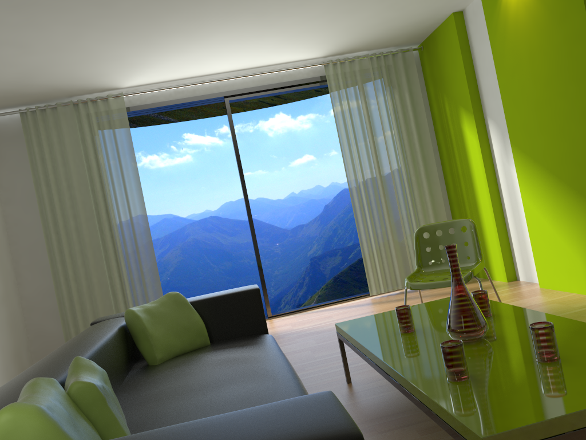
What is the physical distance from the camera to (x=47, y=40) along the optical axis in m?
3.74

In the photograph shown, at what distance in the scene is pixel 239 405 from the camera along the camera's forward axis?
5.89ft

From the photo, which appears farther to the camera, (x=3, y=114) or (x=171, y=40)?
(x=3, y=114)

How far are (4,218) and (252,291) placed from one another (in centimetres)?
335

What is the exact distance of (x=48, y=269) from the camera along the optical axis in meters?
5.13

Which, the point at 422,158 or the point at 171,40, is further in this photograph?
the point at 422,158

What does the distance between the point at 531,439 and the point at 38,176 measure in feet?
16.4

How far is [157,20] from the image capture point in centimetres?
377

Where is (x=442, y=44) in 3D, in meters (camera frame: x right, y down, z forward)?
(1.53, -1.78, 5.18)

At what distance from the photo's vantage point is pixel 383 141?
18.1 ft

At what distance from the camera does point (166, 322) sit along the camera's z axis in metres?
2.79

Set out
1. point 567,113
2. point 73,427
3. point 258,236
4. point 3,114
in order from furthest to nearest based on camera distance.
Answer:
point 258,236
point 3,114
point 567,113
point 73,427

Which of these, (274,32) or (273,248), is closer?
(274,32)

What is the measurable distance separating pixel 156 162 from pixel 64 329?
666 cm

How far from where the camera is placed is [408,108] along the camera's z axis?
558cm

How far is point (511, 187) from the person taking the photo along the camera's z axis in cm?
466

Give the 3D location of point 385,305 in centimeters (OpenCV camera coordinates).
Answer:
(90, 83, 491)

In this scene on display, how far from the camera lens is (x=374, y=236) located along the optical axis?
17.9ft

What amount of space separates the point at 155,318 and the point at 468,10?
401cm

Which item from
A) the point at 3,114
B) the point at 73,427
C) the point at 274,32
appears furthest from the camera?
the point at 3,114

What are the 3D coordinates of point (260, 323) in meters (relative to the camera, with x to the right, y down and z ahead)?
(-0.20, 0.63, 3.08)

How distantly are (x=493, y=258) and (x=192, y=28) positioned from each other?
351 cm

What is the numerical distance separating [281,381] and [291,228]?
31.8 ft
